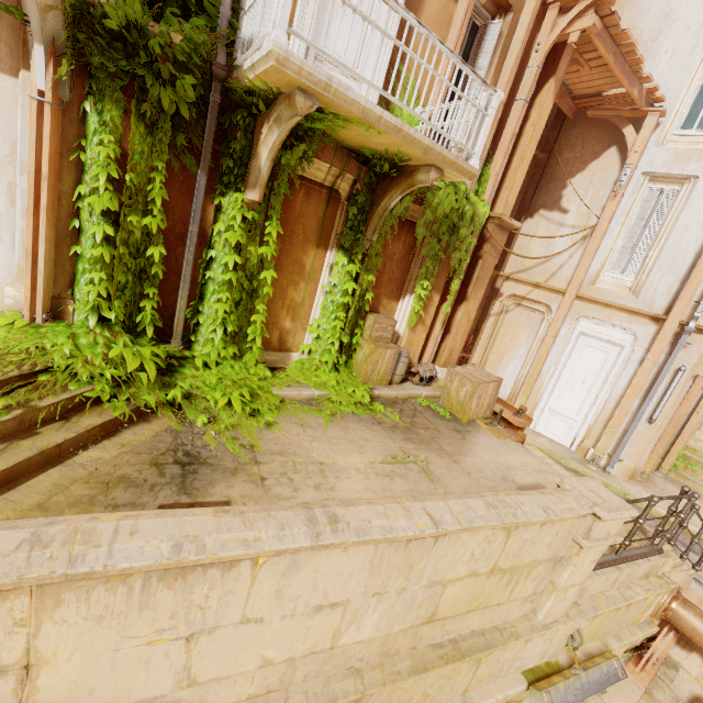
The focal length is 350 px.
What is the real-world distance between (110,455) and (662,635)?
1001 cm

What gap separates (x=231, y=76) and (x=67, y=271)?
344cm

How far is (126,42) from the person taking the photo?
3980mm

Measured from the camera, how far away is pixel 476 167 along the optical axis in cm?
565

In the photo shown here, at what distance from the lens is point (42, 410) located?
3.72 m

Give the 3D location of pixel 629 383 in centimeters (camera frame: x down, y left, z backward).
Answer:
(91, -782, -987)

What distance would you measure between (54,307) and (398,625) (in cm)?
557

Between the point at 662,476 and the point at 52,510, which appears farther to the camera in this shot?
the point at 662,476

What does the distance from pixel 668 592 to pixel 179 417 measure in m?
8.79

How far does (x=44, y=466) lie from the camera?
349cm

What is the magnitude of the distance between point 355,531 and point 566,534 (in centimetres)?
250

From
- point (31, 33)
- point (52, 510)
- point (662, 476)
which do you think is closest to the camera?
point (52, 510)

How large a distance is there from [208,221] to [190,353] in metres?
2.17

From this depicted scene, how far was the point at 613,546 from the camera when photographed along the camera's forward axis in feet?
16.3

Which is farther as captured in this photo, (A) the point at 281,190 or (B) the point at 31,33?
(A) the point at 281,190

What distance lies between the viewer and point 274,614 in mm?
2277

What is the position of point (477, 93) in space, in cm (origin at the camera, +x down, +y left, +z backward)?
(-546, -267, -745)

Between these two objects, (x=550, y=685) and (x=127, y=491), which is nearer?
(x=127, y=491)

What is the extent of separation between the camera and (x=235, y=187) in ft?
17.5

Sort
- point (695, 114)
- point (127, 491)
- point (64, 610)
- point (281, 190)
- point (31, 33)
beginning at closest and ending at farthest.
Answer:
point (64, 610) < point (127, 491) < point (31, 33) < point (281, 190) < point (695, 114)

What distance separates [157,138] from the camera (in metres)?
4.67

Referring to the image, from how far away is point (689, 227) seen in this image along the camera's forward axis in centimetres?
922

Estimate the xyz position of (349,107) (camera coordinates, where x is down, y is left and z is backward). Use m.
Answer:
(-2.98, 0.02, -4.29)
